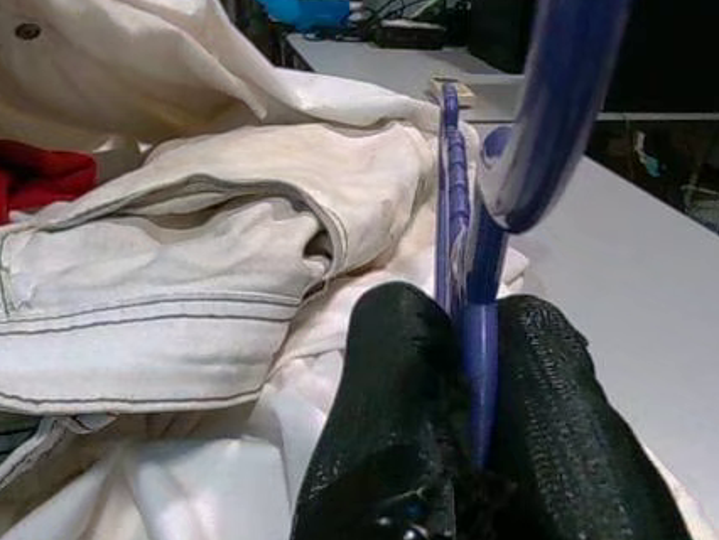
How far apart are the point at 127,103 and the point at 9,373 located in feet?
0.710

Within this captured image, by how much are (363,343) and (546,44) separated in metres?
0.040

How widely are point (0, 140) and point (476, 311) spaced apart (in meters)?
0.305

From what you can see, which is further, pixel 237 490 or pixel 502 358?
pixel 237 490

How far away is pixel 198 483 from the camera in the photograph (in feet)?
0.683

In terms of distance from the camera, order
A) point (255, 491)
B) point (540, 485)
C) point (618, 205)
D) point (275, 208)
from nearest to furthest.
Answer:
point (540, 485) → point (255, 491) → point (275, 208) → point (618, 205)

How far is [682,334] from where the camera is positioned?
366 mm

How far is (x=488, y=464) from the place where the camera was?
6.7 centimetres

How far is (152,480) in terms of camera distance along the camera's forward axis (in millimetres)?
205

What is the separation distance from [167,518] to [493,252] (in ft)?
0.522

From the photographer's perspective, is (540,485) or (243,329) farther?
(243,329)

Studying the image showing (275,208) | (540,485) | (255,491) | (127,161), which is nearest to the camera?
(540,485)

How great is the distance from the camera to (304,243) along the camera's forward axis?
257 millimetres

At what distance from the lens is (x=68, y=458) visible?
0.671 feet

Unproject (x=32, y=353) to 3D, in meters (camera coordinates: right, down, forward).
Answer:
(-0.084, 0.022, 0.183)

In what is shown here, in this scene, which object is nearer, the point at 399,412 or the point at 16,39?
the point at 399,412

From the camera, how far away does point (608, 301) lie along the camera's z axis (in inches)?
15.46

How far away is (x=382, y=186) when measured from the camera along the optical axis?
1.077 ft

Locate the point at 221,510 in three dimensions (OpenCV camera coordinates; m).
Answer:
(-0.040, 0.071, 0.204)

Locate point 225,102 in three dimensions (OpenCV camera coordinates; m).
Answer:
(-0.073, -0.092, 0.377)

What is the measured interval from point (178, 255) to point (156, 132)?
16.3 centimetres

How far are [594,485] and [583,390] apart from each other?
0.47 inches

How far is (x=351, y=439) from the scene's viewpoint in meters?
0.065
